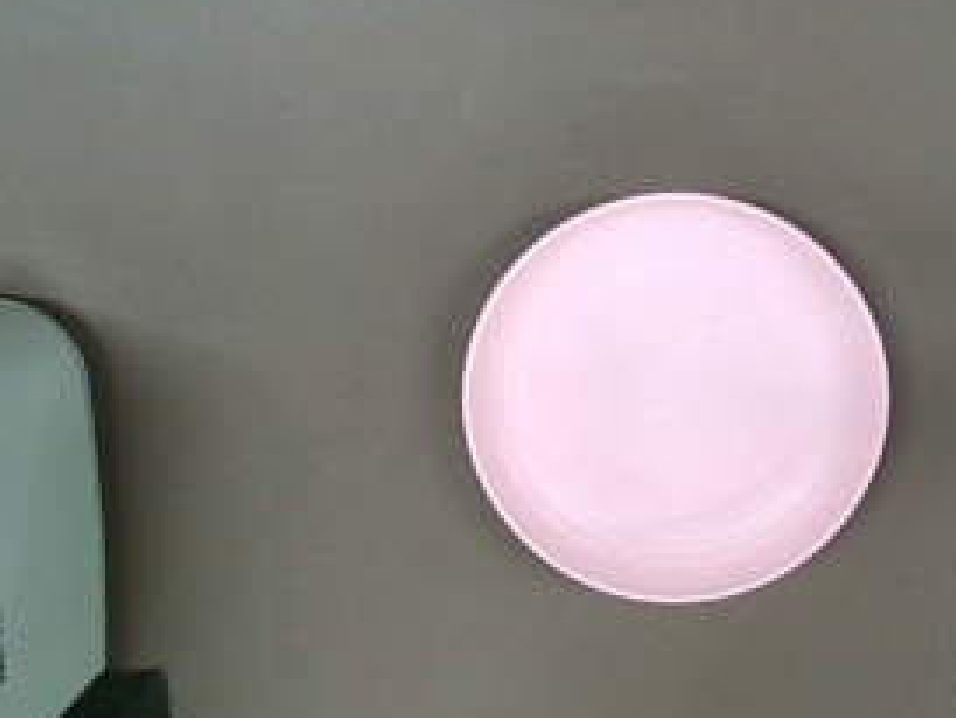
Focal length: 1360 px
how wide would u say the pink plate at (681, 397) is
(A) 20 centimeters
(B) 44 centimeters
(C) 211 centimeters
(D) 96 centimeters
(A)
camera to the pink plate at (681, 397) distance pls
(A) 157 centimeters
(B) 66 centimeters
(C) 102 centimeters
(B)
